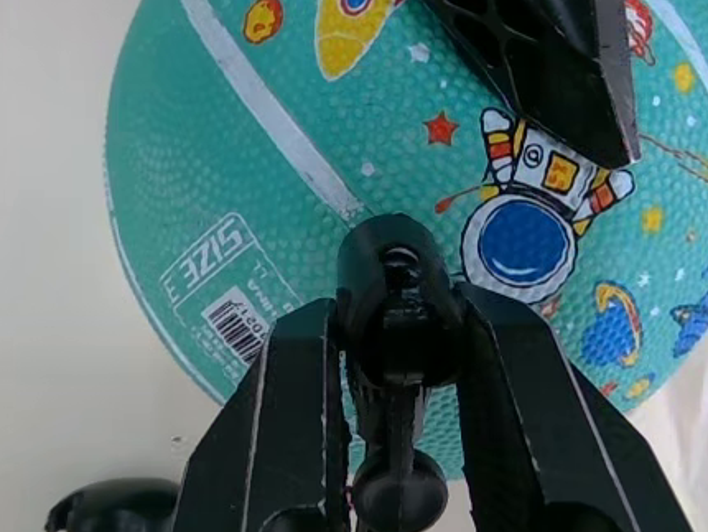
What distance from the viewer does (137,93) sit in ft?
0.436

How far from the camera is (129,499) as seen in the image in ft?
0.609

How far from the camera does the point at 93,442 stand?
20.8 cm

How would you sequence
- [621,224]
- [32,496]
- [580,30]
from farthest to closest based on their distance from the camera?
[32,496] → [621,224] → [580,30]

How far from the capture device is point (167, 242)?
129 mm

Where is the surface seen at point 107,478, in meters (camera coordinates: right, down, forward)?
(-0.081, 0.070, 0.207)

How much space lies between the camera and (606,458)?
0.064m

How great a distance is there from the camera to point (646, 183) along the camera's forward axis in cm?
11.5

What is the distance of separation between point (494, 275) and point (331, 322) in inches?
1.32

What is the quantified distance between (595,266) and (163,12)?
9.8 cm

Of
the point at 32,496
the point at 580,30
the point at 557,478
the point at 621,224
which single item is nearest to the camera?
the point at 557,478

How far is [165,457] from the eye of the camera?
0.219 metres

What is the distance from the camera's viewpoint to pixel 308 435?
67mm

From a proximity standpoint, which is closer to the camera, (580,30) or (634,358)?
(580,30)

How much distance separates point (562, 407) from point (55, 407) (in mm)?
184

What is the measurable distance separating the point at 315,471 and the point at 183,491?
13 millimetres

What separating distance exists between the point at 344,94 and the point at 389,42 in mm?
11

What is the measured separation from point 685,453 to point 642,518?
0.344 m

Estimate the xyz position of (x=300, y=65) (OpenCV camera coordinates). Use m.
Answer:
(-0.009, -0.035, 0.112)

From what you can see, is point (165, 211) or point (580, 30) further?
point (165, 211)

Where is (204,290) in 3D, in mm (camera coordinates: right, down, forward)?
(-29, 5, 126)

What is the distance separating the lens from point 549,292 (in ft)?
0.378

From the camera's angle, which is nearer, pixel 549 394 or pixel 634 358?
pixel 549 394
